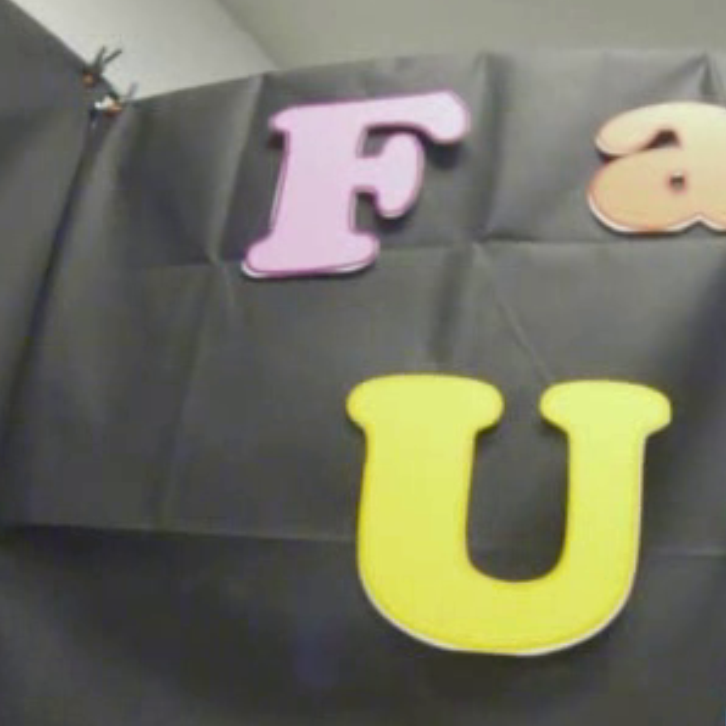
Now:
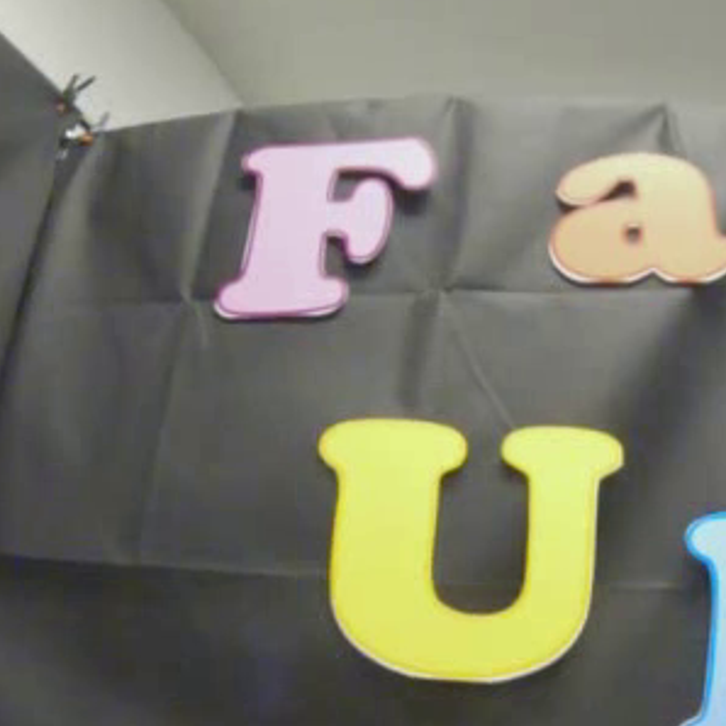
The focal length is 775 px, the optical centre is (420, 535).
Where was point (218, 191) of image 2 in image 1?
[246, 152]
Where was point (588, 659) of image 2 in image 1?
[635, 631]
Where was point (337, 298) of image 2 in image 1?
[368, 253]
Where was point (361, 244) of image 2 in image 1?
[392, 199]
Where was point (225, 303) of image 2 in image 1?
[252, 262]
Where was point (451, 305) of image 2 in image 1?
[487, 257]
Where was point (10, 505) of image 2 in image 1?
[36, 472]
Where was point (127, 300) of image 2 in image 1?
[155, 264]
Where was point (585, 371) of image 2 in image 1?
[630, 324]
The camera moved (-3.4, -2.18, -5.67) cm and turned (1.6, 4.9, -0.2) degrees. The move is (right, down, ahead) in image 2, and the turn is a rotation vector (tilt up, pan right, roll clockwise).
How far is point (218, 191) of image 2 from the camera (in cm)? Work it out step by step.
Same point in image 1: (246, 152)
Lens distortion: too large to triangulate
Depth ≈ 106.3 cm
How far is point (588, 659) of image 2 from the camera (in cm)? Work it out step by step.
Same point in image 1: (635, 631)
Lens distortion: too large to triangulate
Depth ≈ 85.9 cm
